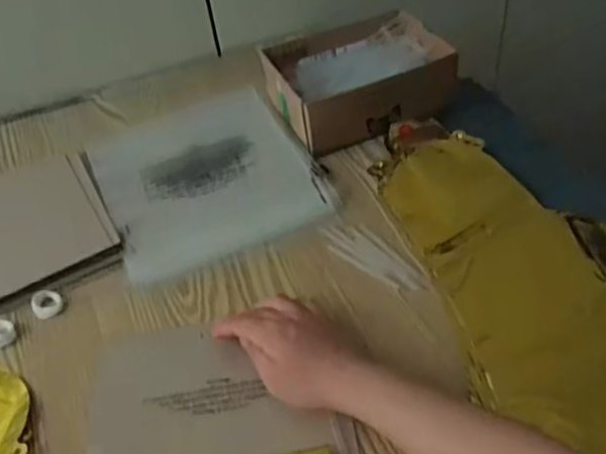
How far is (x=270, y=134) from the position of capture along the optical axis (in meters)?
0.687

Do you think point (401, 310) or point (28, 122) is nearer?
point (401, 310)

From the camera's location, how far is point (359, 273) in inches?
21.85

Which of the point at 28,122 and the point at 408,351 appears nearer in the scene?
the point at 408,351

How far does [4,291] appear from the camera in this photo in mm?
579

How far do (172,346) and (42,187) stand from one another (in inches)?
9.95

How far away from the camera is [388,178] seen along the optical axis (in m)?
0.637

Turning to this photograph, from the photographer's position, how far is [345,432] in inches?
17.73

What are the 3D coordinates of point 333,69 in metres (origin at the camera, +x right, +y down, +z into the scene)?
(0.034, -0.177, 0.701)

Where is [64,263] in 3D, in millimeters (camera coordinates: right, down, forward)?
(-222, 34, 592)

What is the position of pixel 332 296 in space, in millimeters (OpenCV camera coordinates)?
(25, 60, 538)

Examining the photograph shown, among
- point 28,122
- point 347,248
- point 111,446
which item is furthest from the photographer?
point 28,122

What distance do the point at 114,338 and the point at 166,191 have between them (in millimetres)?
173

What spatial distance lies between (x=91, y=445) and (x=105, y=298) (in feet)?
0.450

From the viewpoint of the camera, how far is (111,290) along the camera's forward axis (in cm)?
56.7

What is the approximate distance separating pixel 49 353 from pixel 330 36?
43.9 cm

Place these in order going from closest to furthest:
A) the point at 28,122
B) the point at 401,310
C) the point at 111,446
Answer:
the point at 111,446 < the point at 401,310 < the point at 28,122

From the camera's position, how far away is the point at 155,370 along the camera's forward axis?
1.656ft

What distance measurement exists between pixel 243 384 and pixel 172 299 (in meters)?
0.117

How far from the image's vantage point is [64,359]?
51.9cm

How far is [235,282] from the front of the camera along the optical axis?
22.08 inches

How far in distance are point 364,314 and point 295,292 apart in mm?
64

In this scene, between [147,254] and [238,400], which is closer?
[238,400]
